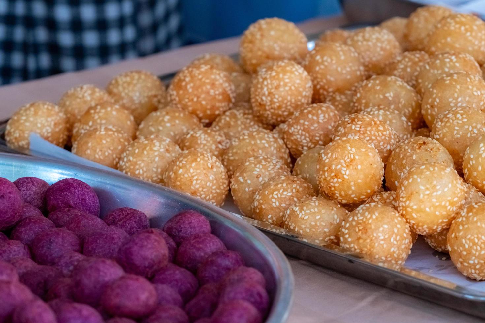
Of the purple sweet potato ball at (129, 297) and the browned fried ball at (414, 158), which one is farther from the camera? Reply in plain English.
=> The browned fried ball, it's more distant.
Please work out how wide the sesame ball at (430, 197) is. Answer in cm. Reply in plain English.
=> Best guess: 5 centimeters.
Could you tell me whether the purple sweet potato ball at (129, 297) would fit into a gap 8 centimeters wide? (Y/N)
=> Y
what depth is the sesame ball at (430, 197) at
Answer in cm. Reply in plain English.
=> It's roughly 61 centimeters from the lens.
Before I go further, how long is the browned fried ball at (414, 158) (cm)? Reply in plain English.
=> I'd guess 5 centimeters.
